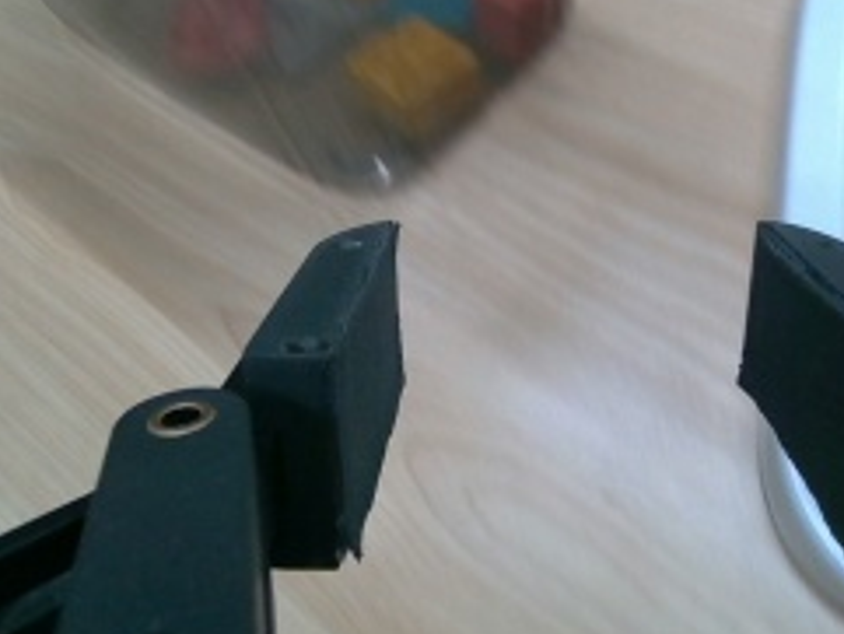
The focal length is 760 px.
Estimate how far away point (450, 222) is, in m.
0.247
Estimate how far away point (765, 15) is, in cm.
28.3
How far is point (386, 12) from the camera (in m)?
0.195
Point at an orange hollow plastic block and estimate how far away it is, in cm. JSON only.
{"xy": [414, 68], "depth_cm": 22.3}
